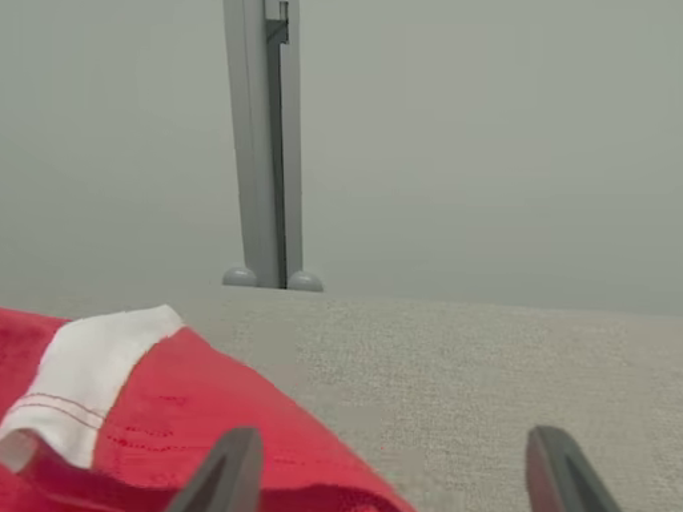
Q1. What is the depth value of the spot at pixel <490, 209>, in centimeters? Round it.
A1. Around 69 cm.

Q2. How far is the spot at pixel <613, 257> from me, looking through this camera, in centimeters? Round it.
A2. It's about 69 cm away.

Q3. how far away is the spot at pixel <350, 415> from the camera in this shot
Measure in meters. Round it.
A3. 0.27 m, roughly.

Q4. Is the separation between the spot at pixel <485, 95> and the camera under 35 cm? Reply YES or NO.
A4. NO

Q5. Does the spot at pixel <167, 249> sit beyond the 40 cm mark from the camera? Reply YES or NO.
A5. YES

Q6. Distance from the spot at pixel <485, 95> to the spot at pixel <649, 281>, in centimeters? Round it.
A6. About 27 cm, straight-line.

